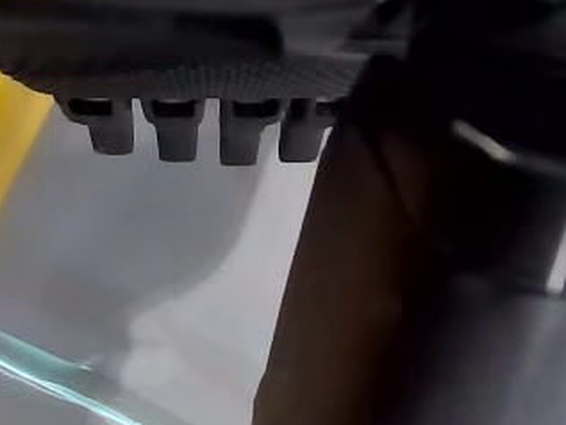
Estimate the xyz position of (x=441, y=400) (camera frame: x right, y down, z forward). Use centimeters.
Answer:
(1.4, 1.7, 5.0)

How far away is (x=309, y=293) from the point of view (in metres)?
0.062

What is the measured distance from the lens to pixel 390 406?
5.2 centimetres

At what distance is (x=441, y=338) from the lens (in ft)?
0.159

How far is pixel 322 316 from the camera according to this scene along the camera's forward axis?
0.192ft

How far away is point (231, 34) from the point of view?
2.24 inches

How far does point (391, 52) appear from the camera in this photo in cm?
5.8

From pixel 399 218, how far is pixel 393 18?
20mm

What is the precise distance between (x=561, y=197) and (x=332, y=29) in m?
0.026

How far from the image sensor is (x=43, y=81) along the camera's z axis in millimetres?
74

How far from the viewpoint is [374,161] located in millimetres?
53

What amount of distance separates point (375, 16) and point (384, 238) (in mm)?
21

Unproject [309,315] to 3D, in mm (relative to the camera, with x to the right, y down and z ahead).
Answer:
(3, 12, 61)

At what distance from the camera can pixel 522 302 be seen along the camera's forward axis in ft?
0.152

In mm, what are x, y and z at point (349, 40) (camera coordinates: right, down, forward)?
(7, -18, 58)

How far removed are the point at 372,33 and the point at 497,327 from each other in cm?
3.0
